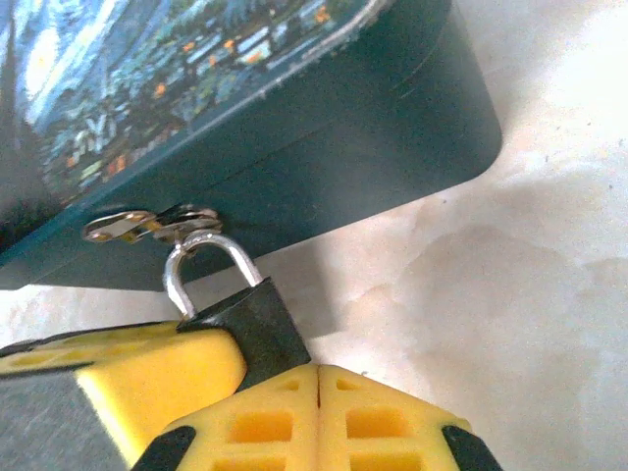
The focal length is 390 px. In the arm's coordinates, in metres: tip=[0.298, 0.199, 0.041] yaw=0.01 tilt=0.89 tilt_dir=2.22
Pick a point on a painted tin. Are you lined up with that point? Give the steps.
Painted tin: at (373, 118)
Spot straight below the gripper: (377, 372)
Gap right in the picture ≈ 0.029 m
Gap up in the picture ≈ 0.053 m
Picture right, in the arm's axes = (cos(yaw), sin(yaw)) = (cos(0.01), sin(0.01)) = (1.000, 0.010)
Picture up, in the arm's axes = (-sin(yaw), cos(yaw)) = (-0.010, 1.000)
Move = gap right × picture right + gap up × picture up = 0.029 × (1.000, 0.010) + 0.053 × (-0.010, 1.000) = (0.028, 0.053) m
New position = tip + move = (0.298, 0.199) + (0.028, 0.053) = (0.326, 0.252) m
Length of the move = √(0.028² + 0.053²) = 0.060 m
Lined up (within 0.02 m)? 0.060 ≥ 0.02, so no
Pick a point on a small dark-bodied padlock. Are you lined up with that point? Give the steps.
Small dark-bodied padlock: at (250, 329)
Spot straight below the gripper: (377, 372)
Gap right in the picture ≈ -0.023 m
Gap up in the picture ≈ 0.013 m
Picture right, in the arm's axes = (cos(yaw), sin(yaw)) = (cos(0.01), sin(0.01)) = (1.000, 0.010)
Picture up, in the arm's axes = (-sin(yaw), cos(yaw)) = (-0.010, 1.000)
Move = gap right × picture right + gap up × picture up = -0.023 × (1.000, 0.010) + 0.013 × (-0.010, 1.000) = (-0.023, 0.013) m
New position = tip + move = (0.298, 0.199) + (-0.023, 0.013) = (0.275, 0.212) m
Length of the move = √((-0.023)² + 0.013²) = 0.026 m
Lined up (within 0.02 m)? 0.026 ≥ 0.02, so no
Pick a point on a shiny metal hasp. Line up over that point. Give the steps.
Shiny metal hasp: at (127, 226)
Spot straight below the gripper: (377, 372)
Gap right in the picture ≈ -0.033 m
Gap up in the picture ≈ 0.038 m
Picture right, in the arm's axes = (cos(yaw), sin(yaw)) = (cos(0.01), sin(0.01)) = (1.000, 0.010)
Picture up, in the arm's axes = (-sin(yaw), cos(yaw)) = (-0.010, 1.000)
Move = gap right × picture right + gap up × picture up = -0.033 × (1.000, 0.010) + 0.038 × (-0.010, 1.000) = (-0.033, 0.038) m
New position = tip + move = (0.298, 0.199) + (-0.033, 0.038) = (0.265, 0.237) m
Length of the move = √((-0.033)² + 0.038²) = 0.050 m
Already lined up (within 0.02 m)? 0.050 ≥ 0.02, so no
